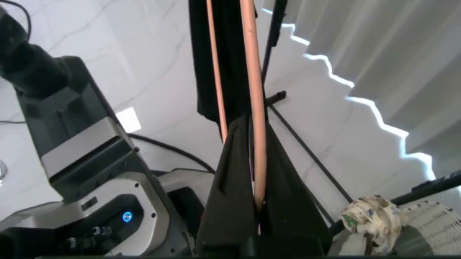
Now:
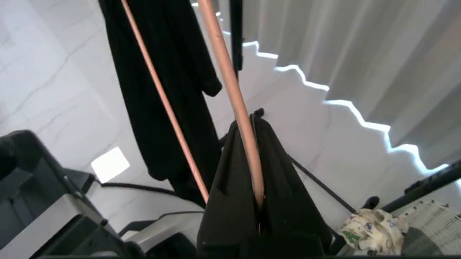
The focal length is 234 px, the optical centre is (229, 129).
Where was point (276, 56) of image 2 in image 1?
[308, 43]
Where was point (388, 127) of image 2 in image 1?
[406, 134]
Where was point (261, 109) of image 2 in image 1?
[284, 92]
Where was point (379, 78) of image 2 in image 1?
[410, 81]
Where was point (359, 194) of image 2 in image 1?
[363, 190]
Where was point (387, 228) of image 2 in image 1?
[389, 214]
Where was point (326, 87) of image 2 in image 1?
[351, 84]
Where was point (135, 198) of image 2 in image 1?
[150, 151]
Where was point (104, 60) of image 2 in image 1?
[138, 17]
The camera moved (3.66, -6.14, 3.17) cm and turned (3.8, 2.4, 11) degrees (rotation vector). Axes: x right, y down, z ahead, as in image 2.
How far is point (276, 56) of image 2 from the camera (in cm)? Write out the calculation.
Same point in image 1: (308, 43)
Lens distortion: small
With the camera's turn undone = (308, 43) rotated by (-3.8, -2.4, -11) degrees = (280, 49)
Shift in y = 49 − 56 = -7 px, too small to triangulate
Depth by eye ≈ 156.7 cm
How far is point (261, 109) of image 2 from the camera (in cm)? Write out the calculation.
Same point in image 1: (284, 92)
Lens distortion: small
With the camera's turn undone = (284, 92) rotated by (-3.8, -2.4, -11) degrees = (267, 99)
Shift in y = 99 − 109 = -10 px
Pixels from centre = 99 − 129 = -30 px
Depth = (focal length × move down − pixels from centre × move ahead) / shift = (234 × (-6.14) − (-30) × 3.17) / (-10) = (-1436.76 − (-95.1)) / (-10) = -1341.66 / (-10) = 134.2 cm
